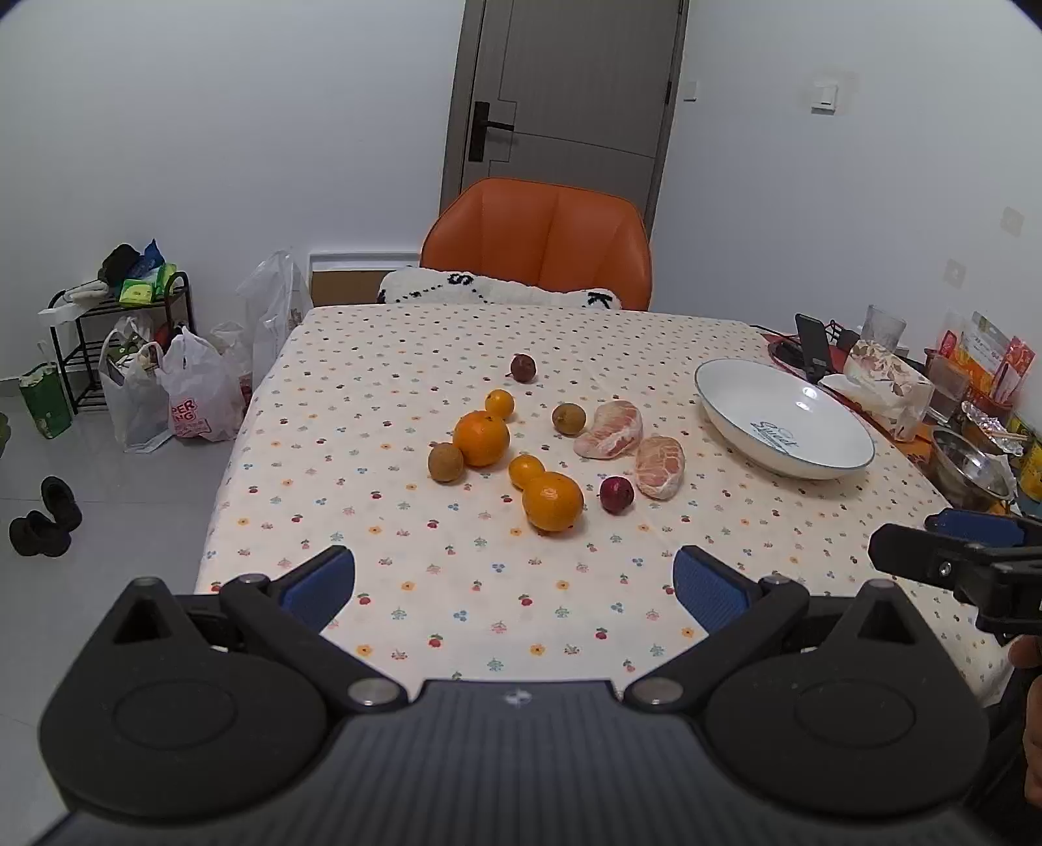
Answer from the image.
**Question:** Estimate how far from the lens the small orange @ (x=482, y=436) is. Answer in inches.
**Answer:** I'd say 13.2 inches.

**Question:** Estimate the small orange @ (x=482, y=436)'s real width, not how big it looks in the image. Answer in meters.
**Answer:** 0.037 meters

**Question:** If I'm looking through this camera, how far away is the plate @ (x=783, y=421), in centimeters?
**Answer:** Roughly 46.5 centimeters from the viewpoint.

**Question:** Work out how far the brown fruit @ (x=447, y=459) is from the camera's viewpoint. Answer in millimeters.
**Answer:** 323 millimeters, roughly.

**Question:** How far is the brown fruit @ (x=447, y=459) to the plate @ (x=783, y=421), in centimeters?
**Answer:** ~36.3 centimeters

